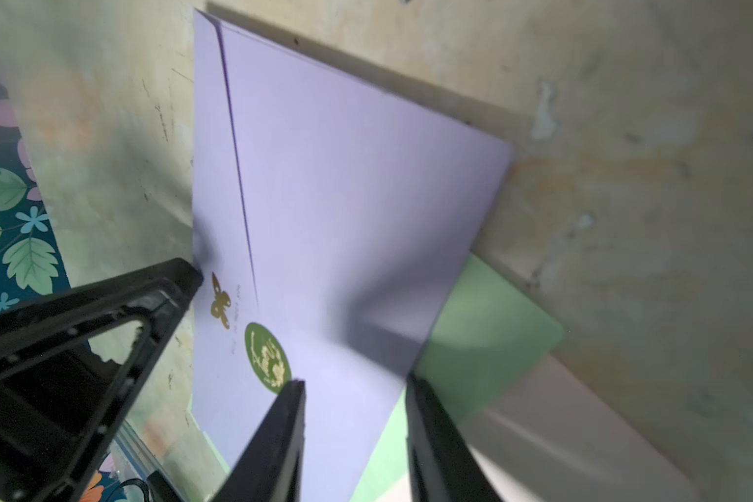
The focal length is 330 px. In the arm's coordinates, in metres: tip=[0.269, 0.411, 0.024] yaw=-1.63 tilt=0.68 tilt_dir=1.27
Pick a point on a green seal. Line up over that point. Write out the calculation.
Green seal: pixel (267, 358)
Going straight down, the gripper lands at: (370, 374)
Gap right in the image ~ -0.053 m
Gap up in the image ~ -0.022 m (measured in the arm's xy plane; from this camera angle, the point appears above the landing spot)
Image right, in the arm's axes = (cos(yaw), sin(yaw)) = (cos(-1.63), sin(-1.63)) = (-0.059, -0.998)
Image up, in the arm's axes = (-sin(yaw), cos(yaw)) = (0.998, -0.059)
Move = gap right * image right + gap up * image up = -0.053 * (-0.059, -0.998) + (-0.022) * (0.998, -0.059) = (-0.019, 0.054) m
New position = tip + move = (0.269, 0.411) + (-0.019, 0.054) = (0.250, 0.465) m
Length of the move = sqrt((-0.019)**2 + 0.054**2) = 0.057 m
Lined up to begin with (within 0.02 m)? 0.057 >= 0.02, so no
